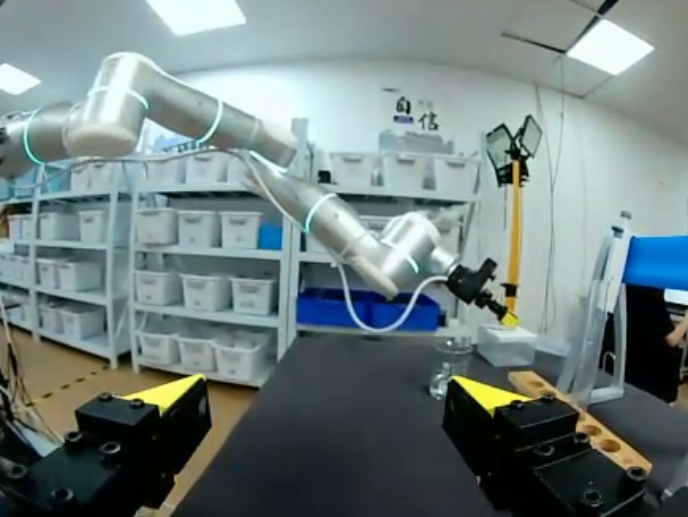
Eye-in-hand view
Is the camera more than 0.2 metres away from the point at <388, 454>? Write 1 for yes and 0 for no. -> 1
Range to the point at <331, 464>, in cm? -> 30.3 centimetres
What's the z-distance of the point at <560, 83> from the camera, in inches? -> 90.2 inches
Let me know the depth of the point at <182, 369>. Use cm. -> 200.5 centimetres
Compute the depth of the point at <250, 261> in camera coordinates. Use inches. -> 96.6 inches
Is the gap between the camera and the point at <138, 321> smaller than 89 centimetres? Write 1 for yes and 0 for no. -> 0
